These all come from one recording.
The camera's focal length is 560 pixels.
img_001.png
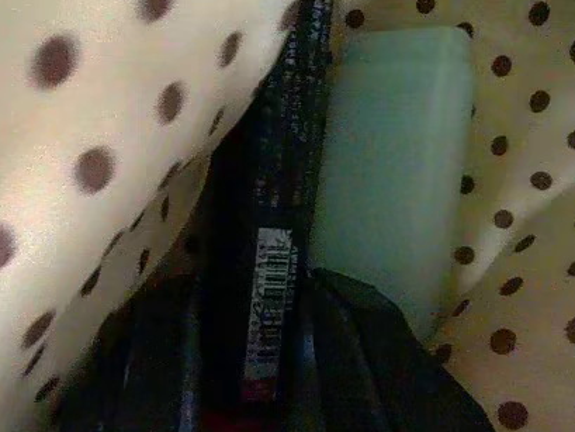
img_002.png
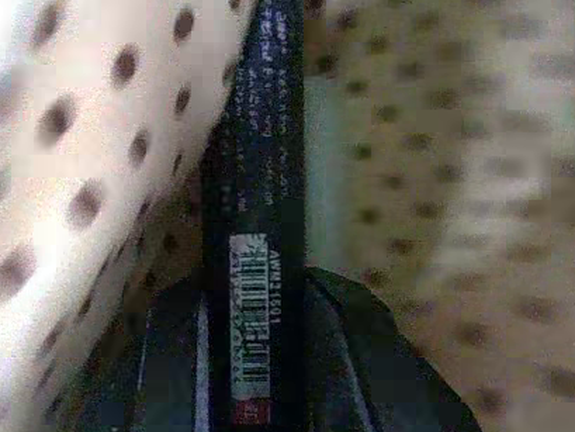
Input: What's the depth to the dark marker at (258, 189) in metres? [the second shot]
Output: 0.09 meters.
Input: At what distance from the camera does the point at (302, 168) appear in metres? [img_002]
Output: 0.09 meters.
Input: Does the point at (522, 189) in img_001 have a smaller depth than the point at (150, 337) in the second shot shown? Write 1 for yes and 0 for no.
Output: 0
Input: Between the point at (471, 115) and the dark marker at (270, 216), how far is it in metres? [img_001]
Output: 0.05 meters.
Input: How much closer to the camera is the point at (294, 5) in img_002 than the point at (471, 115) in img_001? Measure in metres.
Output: 0.03 meters.
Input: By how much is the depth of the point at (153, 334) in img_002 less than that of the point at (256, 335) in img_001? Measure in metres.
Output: 0.02 meters.
